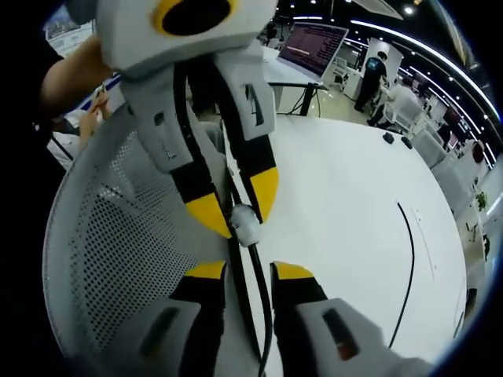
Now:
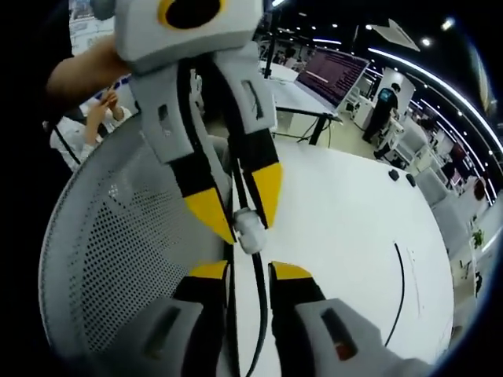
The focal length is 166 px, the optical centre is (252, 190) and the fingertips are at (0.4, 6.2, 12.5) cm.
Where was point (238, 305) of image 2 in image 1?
[247, 281]
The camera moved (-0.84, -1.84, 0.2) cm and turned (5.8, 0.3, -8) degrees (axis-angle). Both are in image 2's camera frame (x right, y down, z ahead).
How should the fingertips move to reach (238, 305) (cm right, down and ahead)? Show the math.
Same point in image 1: (247, 281)
Lens distortion: too large to triangulate
Depth by eye ≈ 21.5 cm
Right of the camera ≈ -2.1 cm
Down from the camera ≈ 18.2 cm
From the fingertips = (right, down, depth) − fingertips = (-2.1, 18.2, 21.5) − (0.4, 6.2, 12.5) = (-2.5, 12.0, 9.0) cm
Would closing now pinch that exact spot? no
